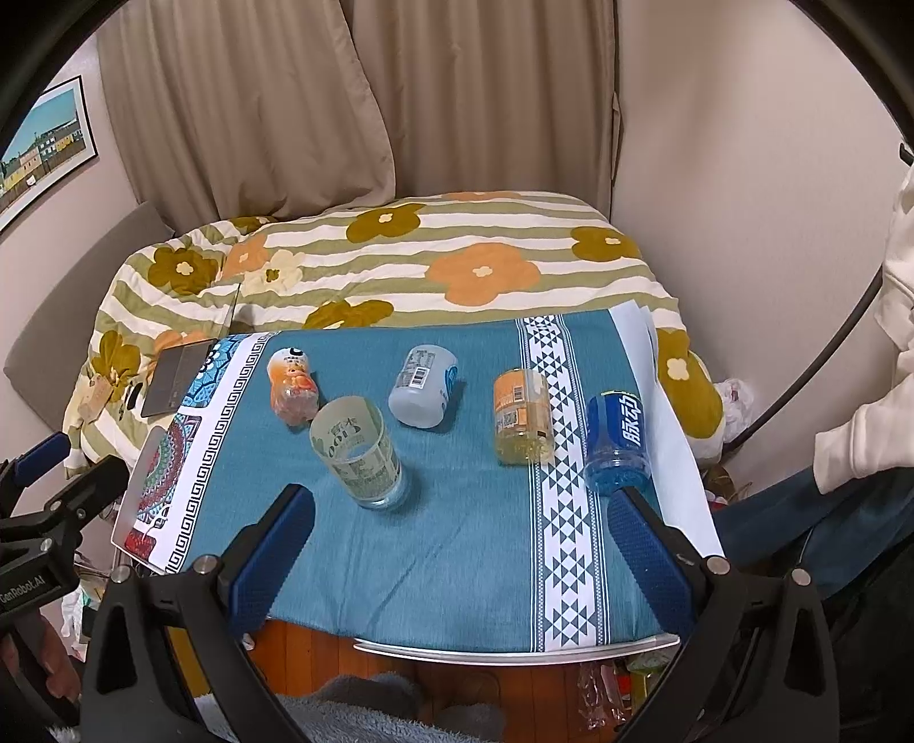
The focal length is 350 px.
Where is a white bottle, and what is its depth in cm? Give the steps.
Position in the image: (423, 385)
Edge pixels: (410, 425), (436, 346)
Apparent span = √((436 - 410)² + (425 - 346)²) = 83 px
Actual span ≈ 9.1 cm
Depth = focal length × actual span / apparent span = 350 × 9.1 / 83 = 38.4 cm
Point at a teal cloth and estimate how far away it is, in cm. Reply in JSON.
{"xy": [449, 571], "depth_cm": 29.1}
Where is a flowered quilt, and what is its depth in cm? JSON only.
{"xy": [445, 259], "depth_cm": 92.8}
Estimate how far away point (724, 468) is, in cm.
72.8
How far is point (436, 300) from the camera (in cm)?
82.9
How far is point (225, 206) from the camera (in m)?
1.211
